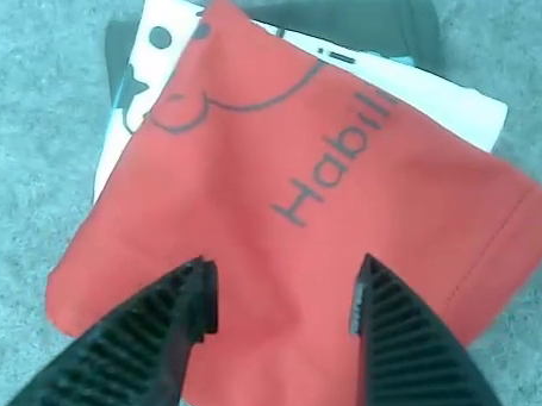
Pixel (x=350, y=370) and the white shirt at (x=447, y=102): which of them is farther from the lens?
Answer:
The white shirt at (x=447, y=102).
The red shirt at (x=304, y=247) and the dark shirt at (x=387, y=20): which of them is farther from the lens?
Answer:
The dark shirt.
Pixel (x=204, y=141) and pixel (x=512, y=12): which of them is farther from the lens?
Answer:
Pixel (x=512, y=12).
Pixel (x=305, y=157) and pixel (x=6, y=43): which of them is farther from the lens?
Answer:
Pixel (x=6, y=43).
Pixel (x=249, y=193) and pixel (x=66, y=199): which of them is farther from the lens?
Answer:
Pixel (x=66, y=199).
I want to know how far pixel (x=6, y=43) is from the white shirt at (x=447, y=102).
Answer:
0.223 m.
